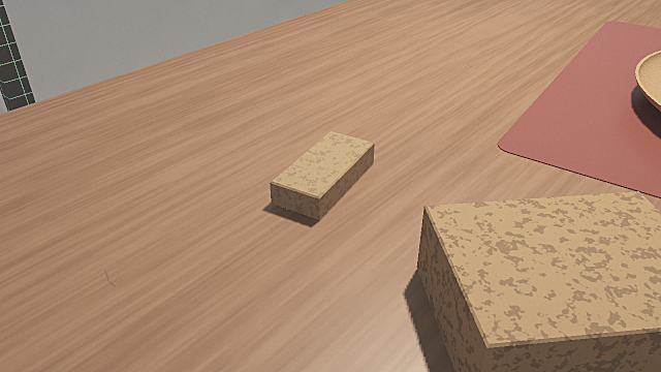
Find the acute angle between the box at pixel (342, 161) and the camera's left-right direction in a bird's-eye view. 61 deg
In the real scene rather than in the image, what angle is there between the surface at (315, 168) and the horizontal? 0 deg
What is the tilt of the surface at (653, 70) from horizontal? 32 deg
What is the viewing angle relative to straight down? 56 deg
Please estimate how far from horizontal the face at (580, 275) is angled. 0 deg
